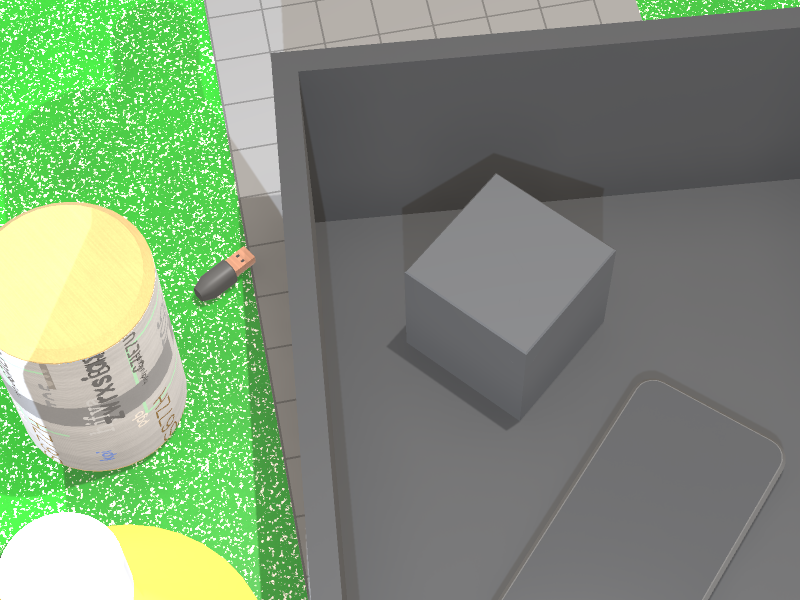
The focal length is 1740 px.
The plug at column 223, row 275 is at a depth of 79.5 centimeters.
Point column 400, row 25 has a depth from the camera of 88.0 centimeters.
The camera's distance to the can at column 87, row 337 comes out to 67.0 centimeters.
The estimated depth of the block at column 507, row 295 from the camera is 72.4 centimeters.
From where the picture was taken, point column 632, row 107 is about 76.2 centimeters away.
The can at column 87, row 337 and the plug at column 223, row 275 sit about 13.3 centimeters from each other.
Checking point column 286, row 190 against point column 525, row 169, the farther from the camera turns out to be point column 525, row 169.
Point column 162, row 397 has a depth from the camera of 73.6 centimeters.
